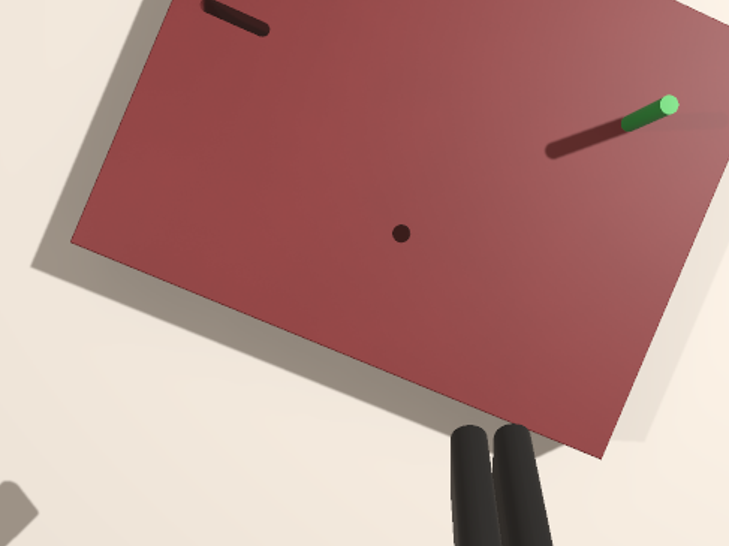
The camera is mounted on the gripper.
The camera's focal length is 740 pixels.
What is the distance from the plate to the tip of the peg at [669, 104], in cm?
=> 3 cm
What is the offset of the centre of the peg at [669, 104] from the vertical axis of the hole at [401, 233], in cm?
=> 9 cm
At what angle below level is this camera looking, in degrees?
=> 88°
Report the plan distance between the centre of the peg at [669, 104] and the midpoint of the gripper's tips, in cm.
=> 11 cm
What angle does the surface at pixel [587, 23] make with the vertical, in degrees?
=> 90°
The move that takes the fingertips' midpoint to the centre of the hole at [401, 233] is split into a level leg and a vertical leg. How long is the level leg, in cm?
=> 4 cm
